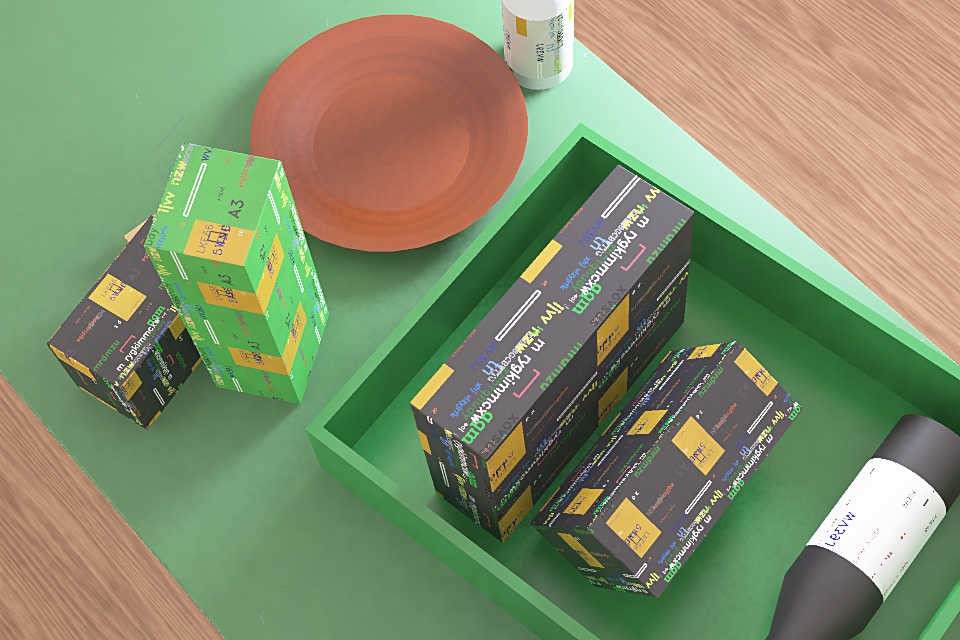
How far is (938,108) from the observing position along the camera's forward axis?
2.01 meters

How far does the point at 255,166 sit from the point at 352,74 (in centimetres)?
29.9

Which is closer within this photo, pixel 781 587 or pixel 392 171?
pixel 781 587

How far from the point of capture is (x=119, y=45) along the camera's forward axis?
49.39 inches

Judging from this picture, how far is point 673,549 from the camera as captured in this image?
3.154ft

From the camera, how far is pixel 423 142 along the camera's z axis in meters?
1.20

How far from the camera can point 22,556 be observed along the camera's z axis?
5.925ft

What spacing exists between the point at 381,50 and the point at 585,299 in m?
0.36

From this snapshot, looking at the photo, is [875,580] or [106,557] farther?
[106,557]

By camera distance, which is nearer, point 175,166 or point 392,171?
point 175,166

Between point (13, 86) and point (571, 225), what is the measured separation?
1.712 ft

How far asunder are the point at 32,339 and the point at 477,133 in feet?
1.21

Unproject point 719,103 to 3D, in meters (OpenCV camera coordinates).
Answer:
(0.315, -0.284, 2.026)

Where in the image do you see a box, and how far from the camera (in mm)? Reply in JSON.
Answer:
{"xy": [667, 468], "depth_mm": 965}

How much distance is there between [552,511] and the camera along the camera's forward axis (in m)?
1.01

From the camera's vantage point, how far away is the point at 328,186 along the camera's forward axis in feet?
3.88

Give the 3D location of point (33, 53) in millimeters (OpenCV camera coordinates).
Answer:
(-363, -217, 1255)

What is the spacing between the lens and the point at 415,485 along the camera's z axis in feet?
3.53
